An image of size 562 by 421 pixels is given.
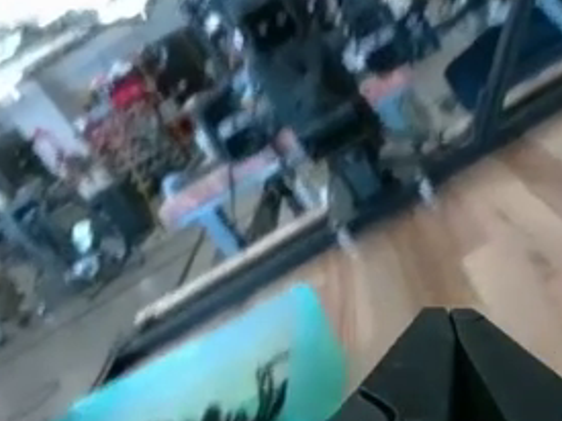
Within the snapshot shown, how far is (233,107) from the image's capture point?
0.60 metres

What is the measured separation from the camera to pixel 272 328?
0.54m

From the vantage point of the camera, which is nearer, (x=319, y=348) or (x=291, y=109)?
(x=319, y=348)

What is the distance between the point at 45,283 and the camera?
5026 mm

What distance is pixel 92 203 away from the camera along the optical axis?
16.542ft

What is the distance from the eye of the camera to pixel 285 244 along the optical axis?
32.45 inches

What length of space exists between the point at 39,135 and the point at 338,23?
4686 millimetres

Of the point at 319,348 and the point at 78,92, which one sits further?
the point at 78,92

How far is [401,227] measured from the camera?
27.16 inches

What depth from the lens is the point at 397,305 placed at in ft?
1.78

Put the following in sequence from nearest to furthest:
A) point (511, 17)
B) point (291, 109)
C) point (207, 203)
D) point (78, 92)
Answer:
point (291, 109) < point (511, 17) < point (207, 203) < point (78, 92)

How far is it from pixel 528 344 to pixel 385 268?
0.797 ft

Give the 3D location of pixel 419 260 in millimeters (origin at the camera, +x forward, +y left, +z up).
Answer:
(594, -128, -46)

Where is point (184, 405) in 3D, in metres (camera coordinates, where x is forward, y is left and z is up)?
(0.574, 0.079, -0.165)

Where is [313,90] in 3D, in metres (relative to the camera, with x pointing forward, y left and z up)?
(0.564, -0.029, 0.100)

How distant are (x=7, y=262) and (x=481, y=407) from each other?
527.5cm

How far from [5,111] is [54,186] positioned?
587 millimetres

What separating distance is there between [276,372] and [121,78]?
15.353 ft

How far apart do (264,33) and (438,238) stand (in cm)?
24.1

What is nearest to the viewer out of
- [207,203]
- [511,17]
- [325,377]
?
[325,377]

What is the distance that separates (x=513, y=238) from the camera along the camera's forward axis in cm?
52.1

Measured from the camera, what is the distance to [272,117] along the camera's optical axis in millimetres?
584
